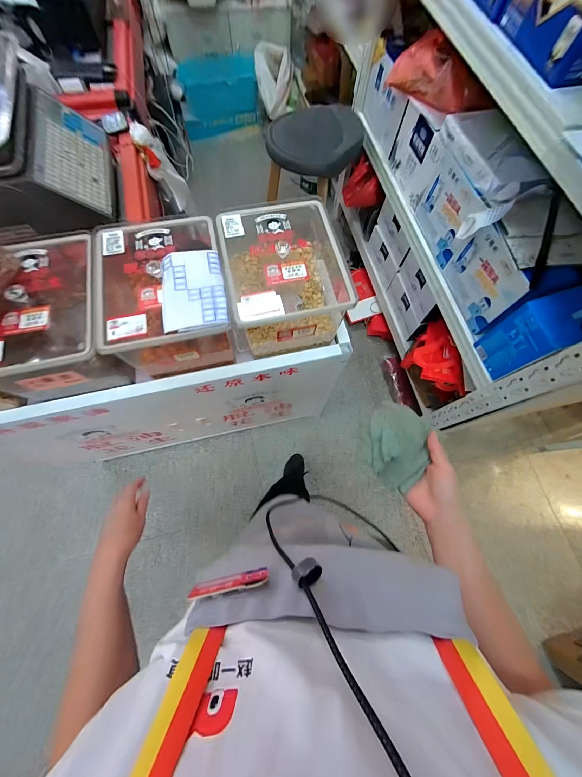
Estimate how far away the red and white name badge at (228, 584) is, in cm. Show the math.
Edge pixels: (188, 594), (268, 575)
Real size: about 7.7 cm
Apparent size = sqrt((268 - 188)^2 + (594 - 575)^2) = 82 px
Focal length: about 280 px
Depth = focal length * real size / apparent size = 280 * 7.7 / 82 = 26.3 cm
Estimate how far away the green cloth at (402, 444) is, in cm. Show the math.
Edge pixels: (399, 404), (400, 493)
Real size: about 13.8 cm
Apparent size = sqrt((400 - 399)^2 + (493 - 404)^2) = 89 px
Depth = focal length * real size / apparent size = 280 * 13.8 / 89 = 43.4 cm
